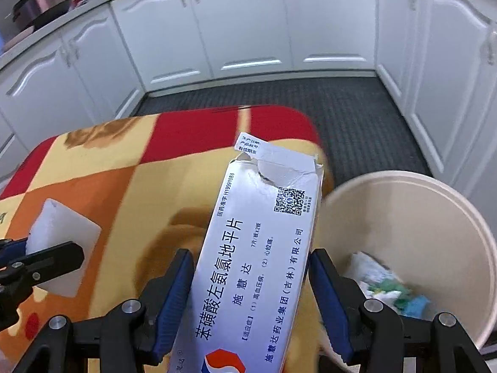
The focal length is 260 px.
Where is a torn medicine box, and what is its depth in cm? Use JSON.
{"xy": [257, 270], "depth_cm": 10.0}
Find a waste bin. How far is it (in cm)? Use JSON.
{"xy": [452, 210], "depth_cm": 27.5}
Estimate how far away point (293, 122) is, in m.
0.307
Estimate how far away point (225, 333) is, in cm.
9.0
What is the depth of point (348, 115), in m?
1.086
